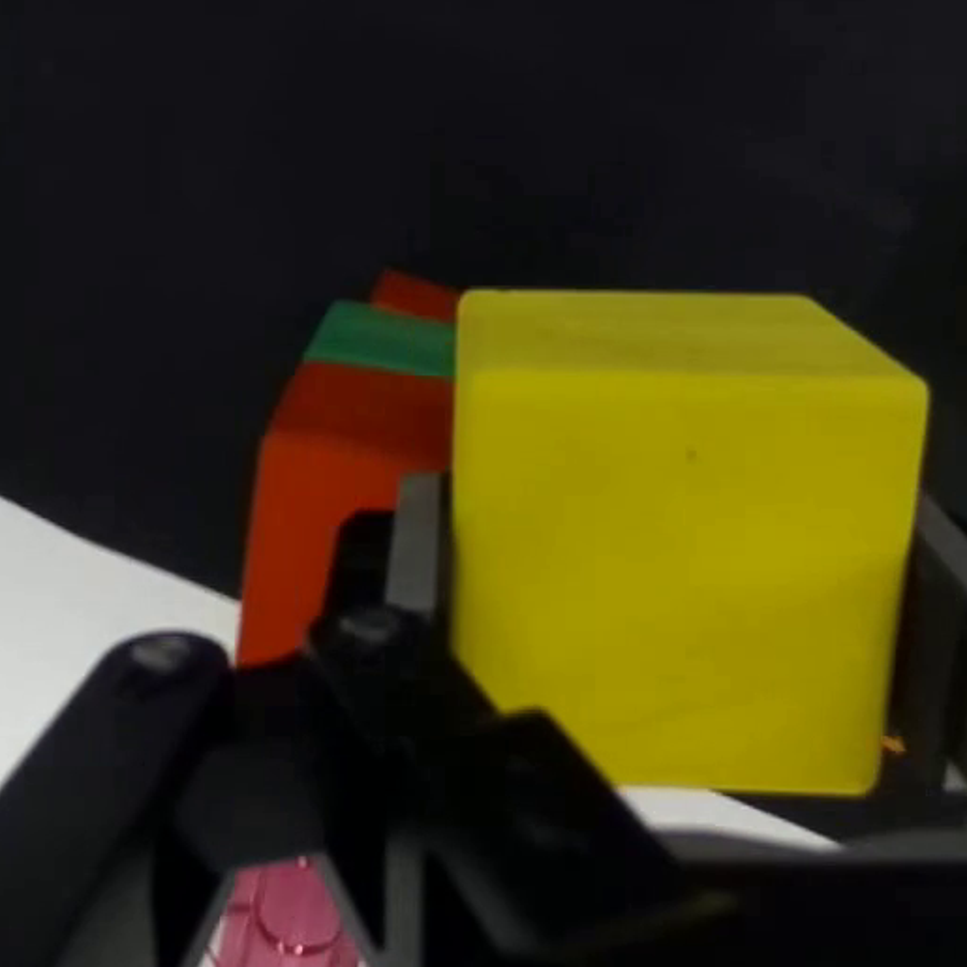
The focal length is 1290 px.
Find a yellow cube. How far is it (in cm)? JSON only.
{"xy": [688, 571], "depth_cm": 14.7}
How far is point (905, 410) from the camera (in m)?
0.141
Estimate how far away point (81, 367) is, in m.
0.357
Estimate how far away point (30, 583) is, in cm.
37.6
